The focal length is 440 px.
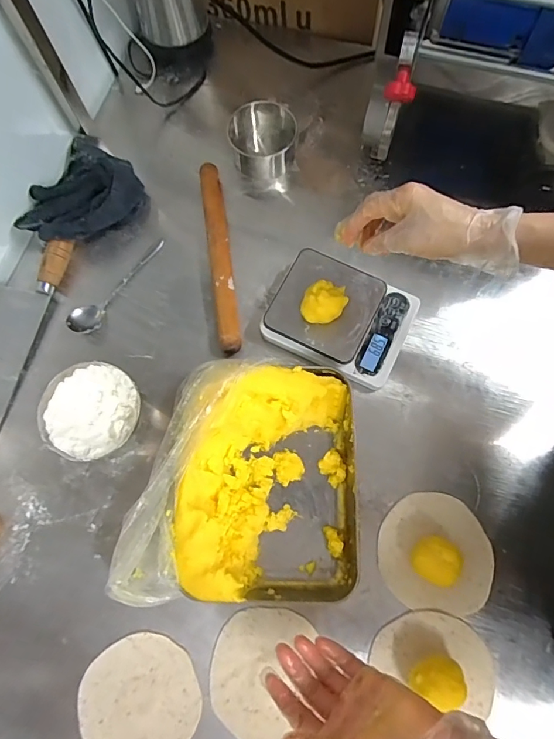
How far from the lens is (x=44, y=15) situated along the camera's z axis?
2.009ft

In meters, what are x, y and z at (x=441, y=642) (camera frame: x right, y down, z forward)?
(0.175, 0.289, 0.470)

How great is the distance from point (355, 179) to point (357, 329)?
0.25 meters

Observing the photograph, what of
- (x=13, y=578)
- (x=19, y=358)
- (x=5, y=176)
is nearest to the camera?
(x=13, y=578)

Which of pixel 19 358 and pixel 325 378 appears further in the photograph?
pixel 19 358

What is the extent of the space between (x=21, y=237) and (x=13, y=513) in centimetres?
37.4

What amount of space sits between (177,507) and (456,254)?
381mm

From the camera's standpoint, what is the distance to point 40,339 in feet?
1.95

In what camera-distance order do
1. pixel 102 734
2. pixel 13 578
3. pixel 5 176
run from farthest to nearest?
pixel 5 176 > pixel 13 578 > pixel 102 734

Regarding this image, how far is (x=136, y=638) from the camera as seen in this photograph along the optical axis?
0.49 meters

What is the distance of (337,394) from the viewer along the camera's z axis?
20.55 inches

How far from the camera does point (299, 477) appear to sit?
1.740ft

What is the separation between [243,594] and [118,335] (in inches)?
14.06

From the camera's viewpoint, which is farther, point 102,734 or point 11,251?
point 11,251

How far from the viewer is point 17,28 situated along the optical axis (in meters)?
0.52

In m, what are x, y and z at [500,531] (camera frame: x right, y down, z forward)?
(0.256, 0.186, 0.506)

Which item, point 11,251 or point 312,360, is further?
point 11,251

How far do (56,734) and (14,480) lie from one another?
274 mm

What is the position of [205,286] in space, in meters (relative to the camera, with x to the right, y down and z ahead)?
(-0.099, -0.115, 0.612)

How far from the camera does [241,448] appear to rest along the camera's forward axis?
541 mm

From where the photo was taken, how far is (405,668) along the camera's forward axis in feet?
1.50

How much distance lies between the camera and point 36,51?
21.61 inches

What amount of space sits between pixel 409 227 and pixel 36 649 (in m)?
0.59
